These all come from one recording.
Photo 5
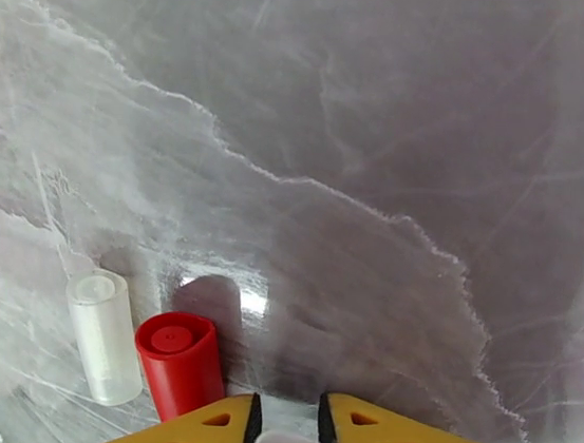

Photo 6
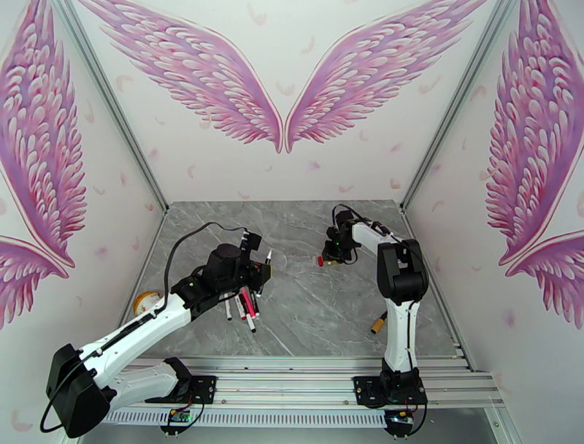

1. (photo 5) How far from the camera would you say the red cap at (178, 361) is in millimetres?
85 mm
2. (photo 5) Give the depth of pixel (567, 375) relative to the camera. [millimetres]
73 mm
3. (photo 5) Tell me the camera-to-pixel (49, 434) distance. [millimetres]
175 mm
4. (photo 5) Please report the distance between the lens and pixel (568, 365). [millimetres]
72 mm
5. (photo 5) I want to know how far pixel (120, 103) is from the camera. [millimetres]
82 mm
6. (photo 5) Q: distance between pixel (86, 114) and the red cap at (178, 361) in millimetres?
55 mm
